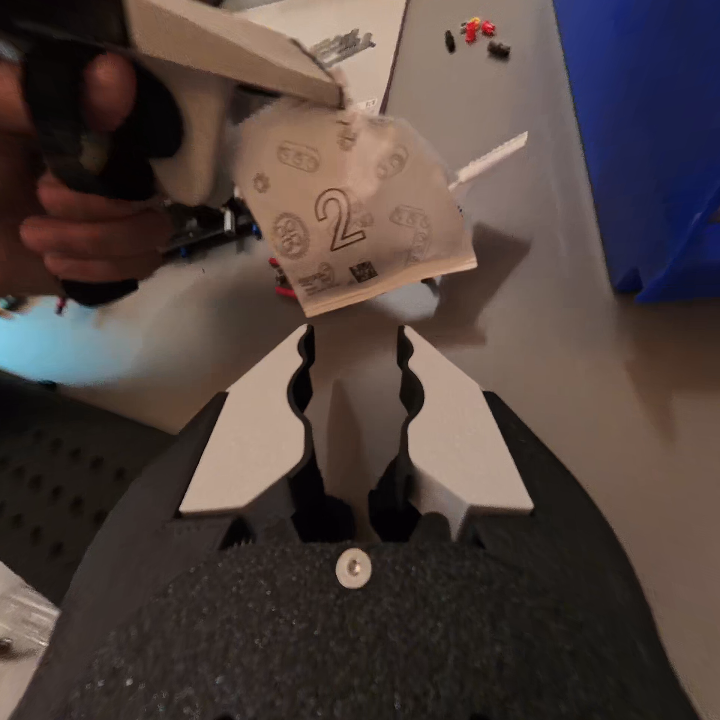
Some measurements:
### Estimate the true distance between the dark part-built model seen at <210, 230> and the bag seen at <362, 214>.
0.164 m

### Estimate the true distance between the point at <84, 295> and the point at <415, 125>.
0.235 m

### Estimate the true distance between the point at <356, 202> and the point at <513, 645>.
0.130 m

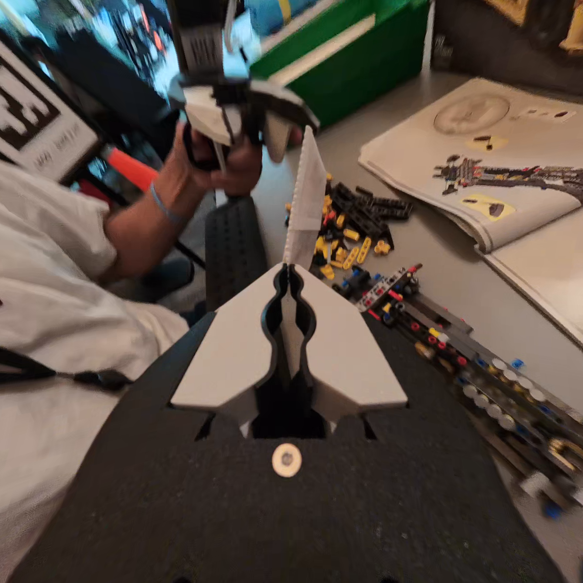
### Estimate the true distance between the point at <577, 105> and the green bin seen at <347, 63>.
0.304 m

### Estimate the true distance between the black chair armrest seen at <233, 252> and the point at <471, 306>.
0.302 m

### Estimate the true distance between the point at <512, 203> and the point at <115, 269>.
0.528 m

